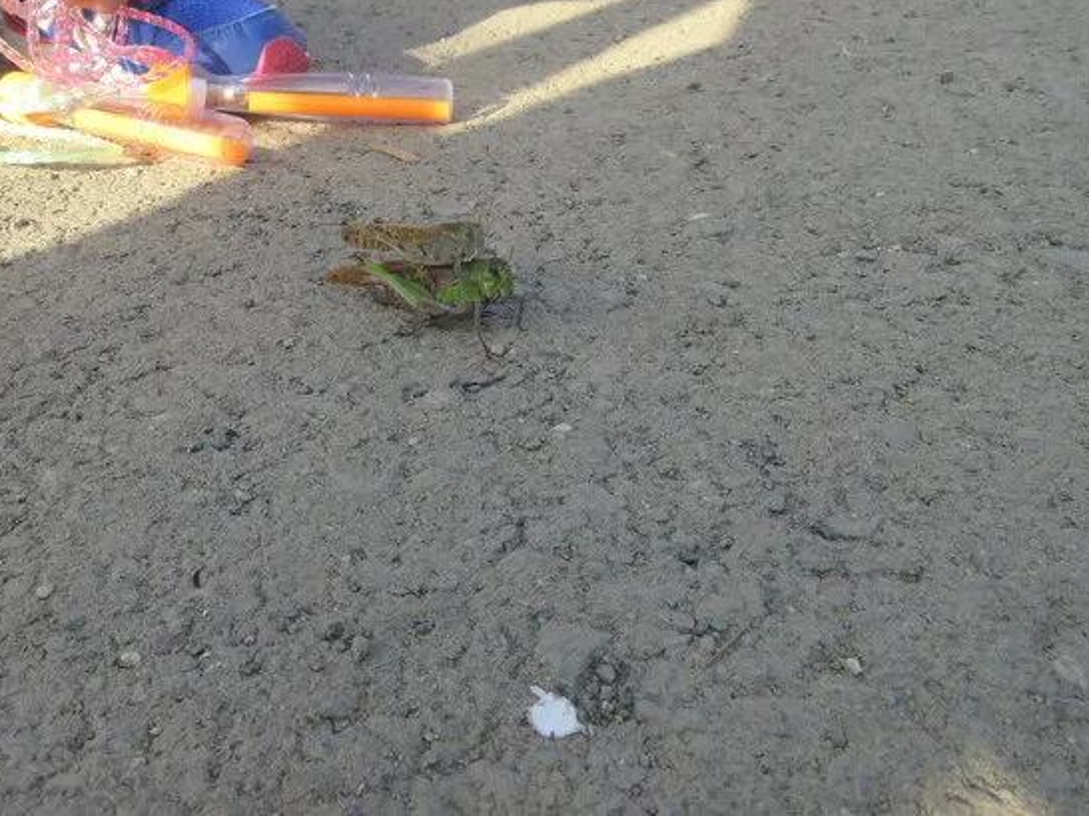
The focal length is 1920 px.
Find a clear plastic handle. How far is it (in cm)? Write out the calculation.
Location: (336, 96)
Edge pixels: (206, 92), (451, 100)
Apparent span = √((451 - 206)² + (100 - 92)²) = 245 px
Physical span ≈ 11.8 cm
Depth = focal length × physical span / apparent span = 1920 × 11.8 / 245 = 92.5 cm
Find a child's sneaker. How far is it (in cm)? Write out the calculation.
Location: (200, 14)
Edge pixels: (4, 14), (312, 62)
Apparent span = √((312 - 4)² + (62 - 14)²) = 312 px
Physical span ≈ 15.5 cm
Depth = focal length × physical span / apparent span = 1920 × 15.5 / 312 = 95.4 cm
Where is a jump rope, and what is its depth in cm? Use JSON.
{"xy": [98, 74], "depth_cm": 91.3}
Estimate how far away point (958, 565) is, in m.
0.635
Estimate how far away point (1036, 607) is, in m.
0.621
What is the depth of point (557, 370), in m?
0.724
